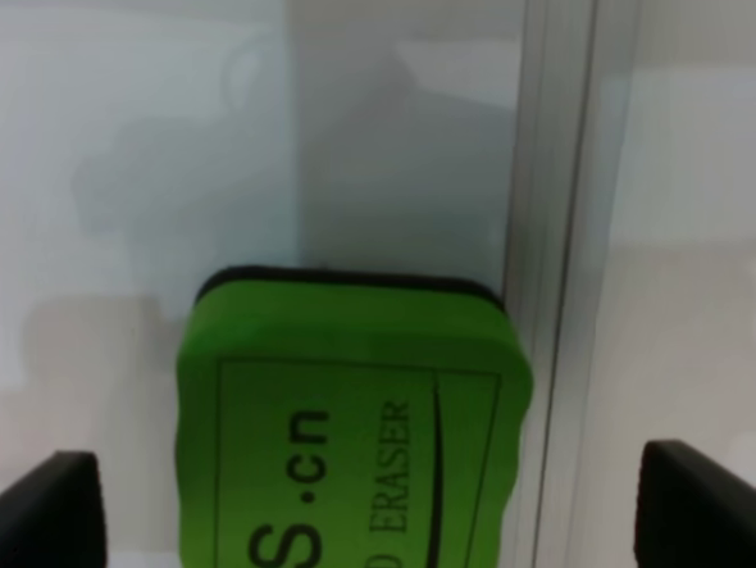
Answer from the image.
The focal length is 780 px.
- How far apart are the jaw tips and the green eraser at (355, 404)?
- 14 millimeters
